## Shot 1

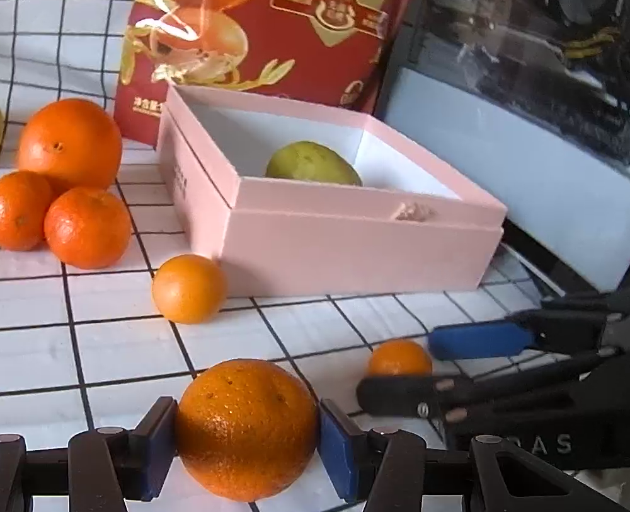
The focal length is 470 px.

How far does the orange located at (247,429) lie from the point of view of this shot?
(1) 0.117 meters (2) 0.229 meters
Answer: (1) 0.117 meters
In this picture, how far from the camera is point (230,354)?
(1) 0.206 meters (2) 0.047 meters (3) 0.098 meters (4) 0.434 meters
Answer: (1) 0.206 meters
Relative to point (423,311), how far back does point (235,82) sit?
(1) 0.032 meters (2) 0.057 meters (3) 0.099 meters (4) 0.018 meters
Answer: (3) 0.099 meters
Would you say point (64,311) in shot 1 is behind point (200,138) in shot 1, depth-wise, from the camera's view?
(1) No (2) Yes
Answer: (1) No
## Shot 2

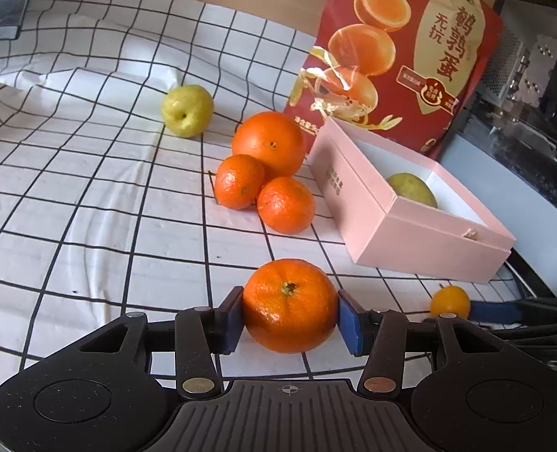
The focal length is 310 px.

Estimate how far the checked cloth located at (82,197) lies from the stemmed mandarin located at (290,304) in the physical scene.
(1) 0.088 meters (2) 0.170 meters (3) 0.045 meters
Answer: (2) 0.170 meters
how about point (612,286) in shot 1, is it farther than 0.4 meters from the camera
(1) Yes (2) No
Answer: (2) No
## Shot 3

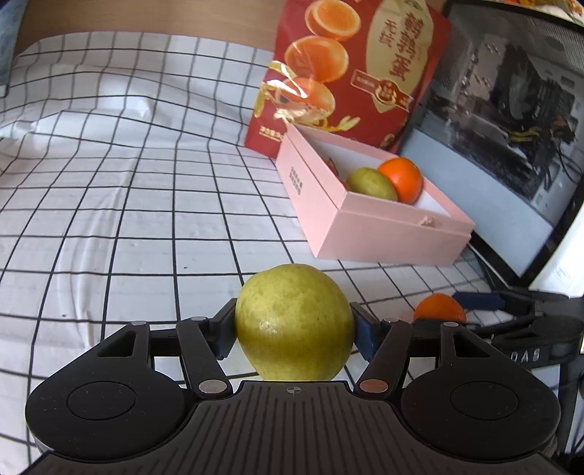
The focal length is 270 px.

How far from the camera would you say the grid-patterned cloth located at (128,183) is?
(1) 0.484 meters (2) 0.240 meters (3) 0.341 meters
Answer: (2) 0.240 meters
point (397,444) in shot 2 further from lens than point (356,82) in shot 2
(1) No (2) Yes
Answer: (1) No
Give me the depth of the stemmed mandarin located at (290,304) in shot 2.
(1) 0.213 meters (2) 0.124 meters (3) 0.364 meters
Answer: (2) 0.124 meters
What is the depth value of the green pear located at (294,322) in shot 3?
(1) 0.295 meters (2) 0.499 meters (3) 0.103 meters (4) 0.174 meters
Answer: (3) 0.103 meters
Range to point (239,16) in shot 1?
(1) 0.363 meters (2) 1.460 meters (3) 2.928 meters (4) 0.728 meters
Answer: (1) 0.363 meters
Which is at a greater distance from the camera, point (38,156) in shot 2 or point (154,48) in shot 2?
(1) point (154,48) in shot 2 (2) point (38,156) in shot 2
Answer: (1) point (154,48) in shot 2
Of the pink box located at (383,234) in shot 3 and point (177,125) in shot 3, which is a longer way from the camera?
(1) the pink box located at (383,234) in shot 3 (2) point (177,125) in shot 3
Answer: (2) point (177,125) in shot 3
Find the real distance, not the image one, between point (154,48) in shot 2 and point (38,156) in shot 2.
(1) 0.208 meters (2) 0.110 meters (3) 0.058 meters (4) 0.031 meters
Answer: (1) 0.208 meters
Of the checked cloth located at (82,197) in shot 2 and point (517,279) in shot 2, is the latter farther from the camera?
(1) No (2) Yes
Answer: (2) Yes
